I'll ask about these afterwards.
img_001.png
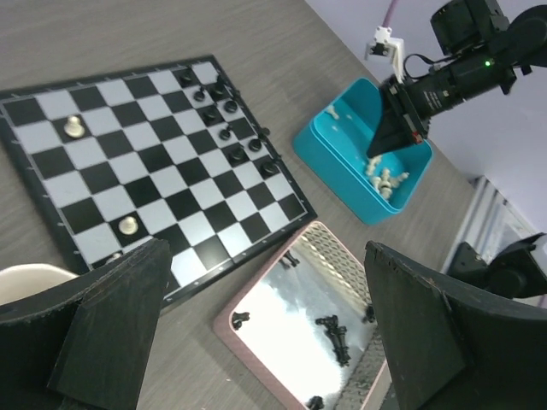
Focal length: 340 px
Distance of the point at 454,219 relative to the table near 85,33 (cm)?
Approximately 66 centimeters.
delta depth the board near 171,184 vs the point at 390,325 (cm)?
Approximately 26 centimeters.
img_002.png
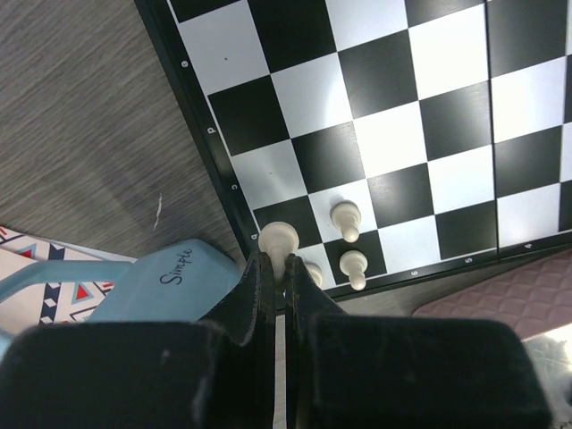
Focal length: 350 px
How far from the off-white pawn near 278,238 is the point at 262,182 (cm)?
Approximately 5 centimeters.
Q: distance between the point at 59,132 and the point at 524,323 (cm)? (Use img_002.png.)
Approximately 28 centimeters.
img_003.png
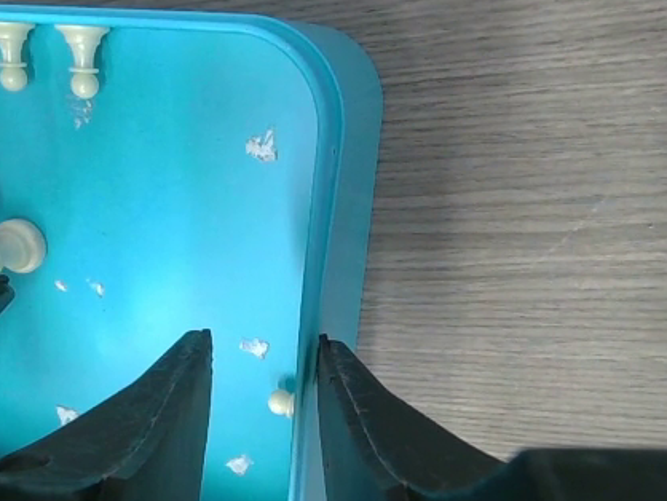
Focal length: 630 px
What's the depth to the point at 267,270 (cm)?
Approximately 20 centimeters.
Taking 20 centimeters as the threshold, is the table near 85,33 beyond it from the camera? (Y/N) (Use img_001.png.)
Y.
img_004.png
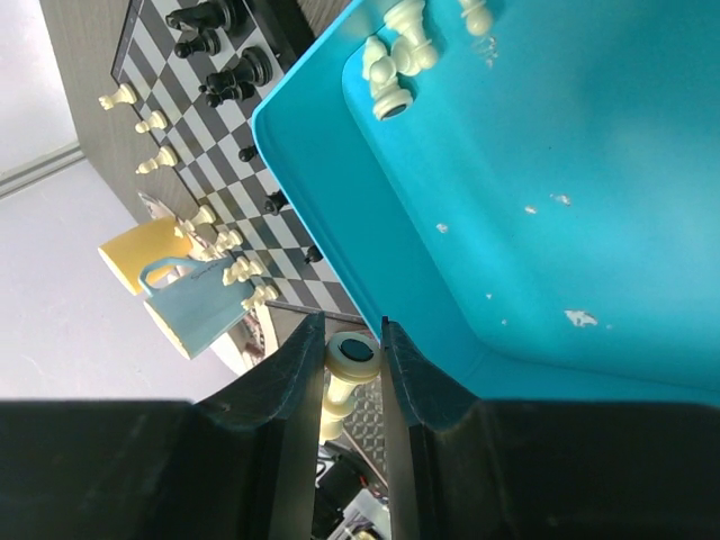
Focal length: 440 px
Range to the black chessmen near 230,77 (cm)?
Approximately 22 centimeters.
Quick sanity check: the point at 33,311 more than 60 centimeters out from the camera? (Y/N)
Y.
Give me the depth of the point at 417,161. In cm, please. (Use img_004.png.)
Approximately 21 centimeters.
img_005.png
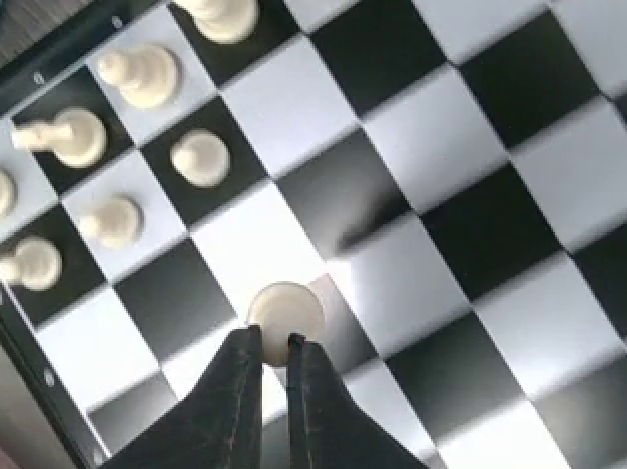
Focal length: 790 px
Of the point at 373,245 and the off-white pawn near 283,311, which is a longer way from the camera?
The point at 373,245.
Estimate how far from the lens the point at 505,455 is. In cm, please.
Approximately 24 centimeters.
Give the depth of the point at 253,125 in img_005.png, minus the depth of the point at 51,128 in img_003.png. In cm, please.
4 centimeters.
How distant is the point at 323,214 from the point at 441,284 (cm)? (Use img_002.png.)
Approximately 10 centimeters.
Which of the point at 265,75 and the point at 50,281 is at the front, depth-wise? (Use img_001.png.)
The point at 50,281.
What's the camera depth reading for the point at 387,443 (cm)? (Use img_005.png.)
Approximately 9 centimeters.
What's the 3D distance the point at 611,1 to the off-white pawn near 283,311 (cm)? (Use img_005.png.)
Approximately 14 centimeters.
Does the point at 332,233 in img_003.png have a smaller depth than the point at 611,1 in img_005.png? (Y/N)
Y.
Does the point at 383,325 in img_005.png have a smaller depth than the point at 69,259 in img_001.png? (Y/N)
Y.
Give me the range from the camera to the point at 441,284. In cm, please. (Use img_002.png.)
Approximately 23 centimeters.
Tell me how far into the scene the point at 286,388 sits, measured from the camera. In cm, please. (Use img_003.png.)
Approximately 21 centimeters.
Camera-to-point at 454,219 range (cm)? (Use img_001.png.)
Approximately 62 centimeters.
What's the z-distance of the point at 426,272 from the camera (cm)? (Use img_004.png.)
Approximately 25 centimeters.
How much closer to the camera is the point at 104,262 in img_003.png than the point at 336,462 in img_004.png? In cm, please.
52 centimeters.
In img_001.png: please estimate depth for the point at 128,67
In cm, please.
Approximately 43 centimeters.
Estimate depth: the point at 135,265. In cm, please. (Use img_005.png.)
Approximately 25 centimeters.
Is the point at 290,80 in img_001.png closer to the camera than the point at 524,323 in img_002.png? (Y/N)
N.
